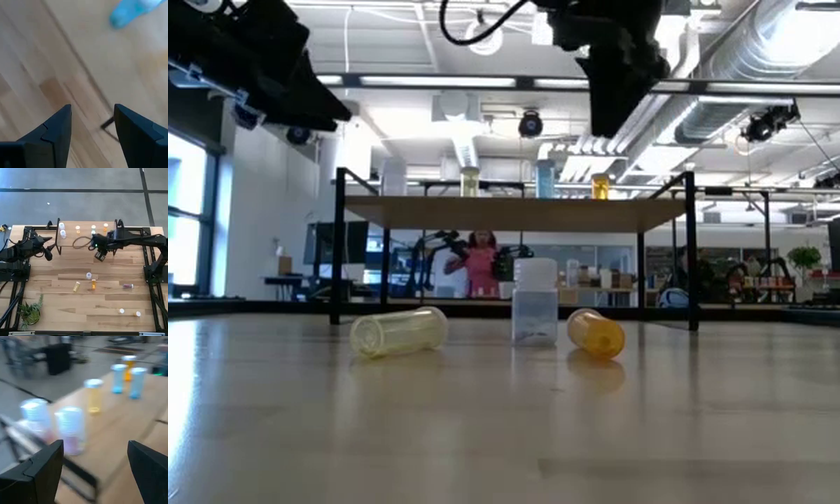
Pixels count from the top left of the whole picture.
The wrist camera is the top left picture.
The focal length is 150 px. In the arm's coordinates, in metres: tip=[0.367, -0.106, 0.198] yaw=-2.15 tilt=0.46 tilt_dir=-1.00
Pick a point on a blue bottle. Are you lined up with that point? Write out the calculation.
Blue bottle: pixel (129, 11)
Going straight down, the gripper lands at: (66, 98)
Offset right in the picture ≈ 0.045 m
Offset up in the picture ≈ 0.095 m
Picture right, in the arm's axes = (cos(yaw), sin(yaw)) = (cos(-2.15), sin(-2.15)) = (-0.547, -0.837)
Picture up, in the arm's axes = (-sin(yaw), cos(yaw)) = (0.837, -0.547)
Move = offset right × picture right + offset up × picture up = 0.045 × (-0.547, -0.837) + 0.095 × (0.837, -0.547) = (0.055, -0.090) m
New position = tip + move = (0.367, -0.106) + (0.055, -0.090) = (0.422, -0.196) m
Length of the move = √(0.055² + (-0.090)²) = 0.105 m
Lined up (within 0.02 m)? 0.105 ≥ 0.02, so no
